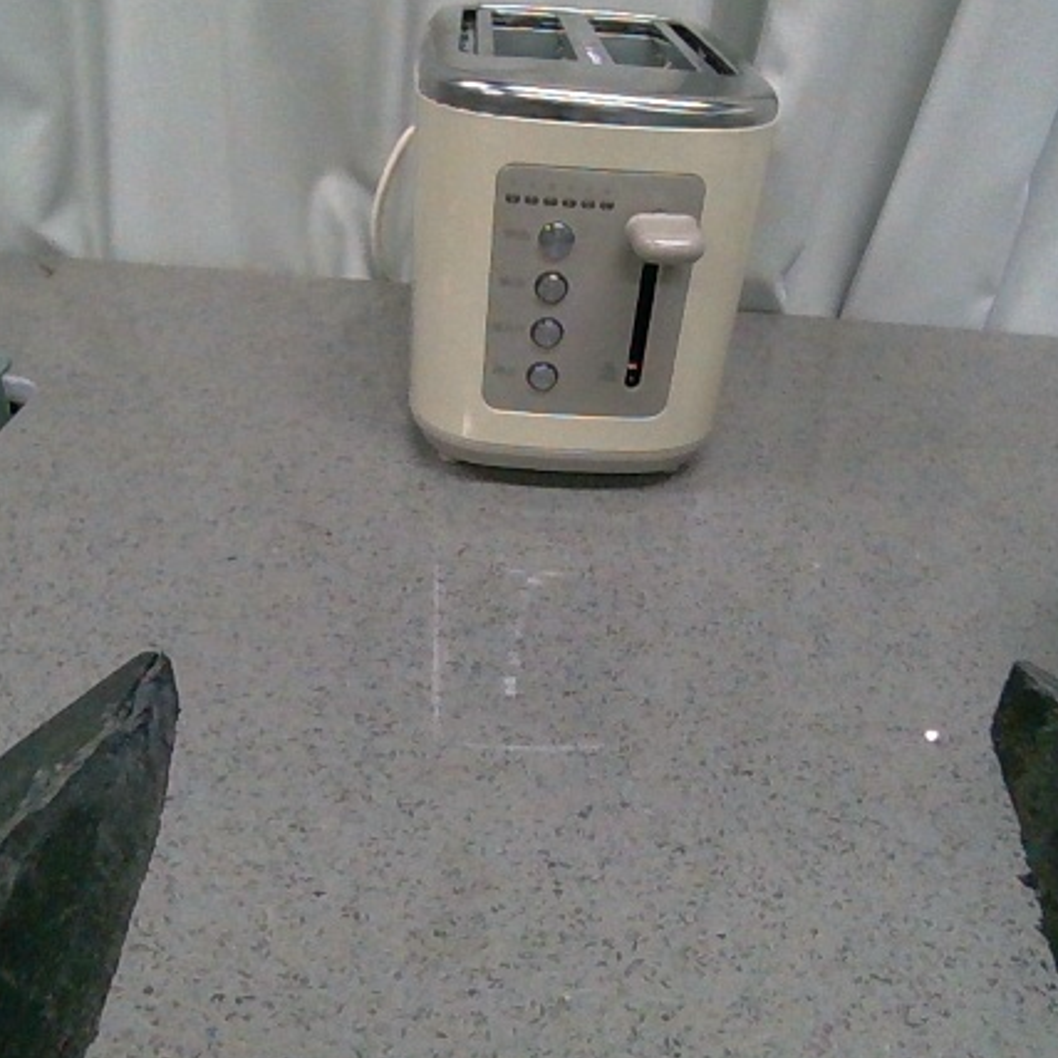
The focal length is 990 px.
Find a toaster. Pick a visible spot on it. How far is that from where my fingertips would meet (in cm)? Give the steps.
Where the fingertips would meet: at (585, 687), depth ≈ 10.2 cm
Toaster: at (593, 144), depth ≈ 39.1 cm
Forward = object depth − fingertip depth = 39.1 − 10.2 = 28.9 cm
Right of the fingertips ≈ 3.3 cm
Down from the fingertips ≈ -16.2 cm
Distance = √(forward² + right² + down²) = √(28.9² + 3.3² + (-16.2)²) = 33.3 cm
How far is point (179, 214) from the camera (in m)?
0.687
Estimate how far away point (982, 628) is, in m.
0.419
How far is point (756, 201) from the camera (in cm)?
42.1
